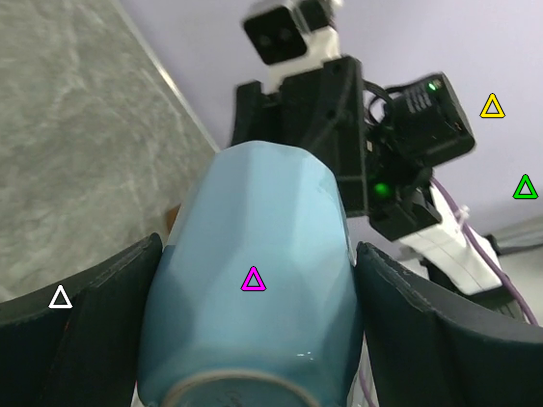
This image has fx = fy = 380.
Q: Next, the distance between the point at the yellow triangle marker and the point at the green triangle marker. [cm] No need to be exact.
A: 18 centimeters.
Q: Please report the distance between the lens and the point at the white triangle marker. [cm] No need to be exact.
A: 9 centimeters.
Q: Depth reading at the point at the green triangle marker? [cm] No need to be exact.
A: 70 centimeters.
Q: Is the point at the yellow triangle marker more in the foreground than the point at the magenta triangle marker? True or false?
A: False.
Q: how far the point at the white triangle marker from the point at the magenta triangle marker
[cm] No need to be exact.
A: 5 centimeters.
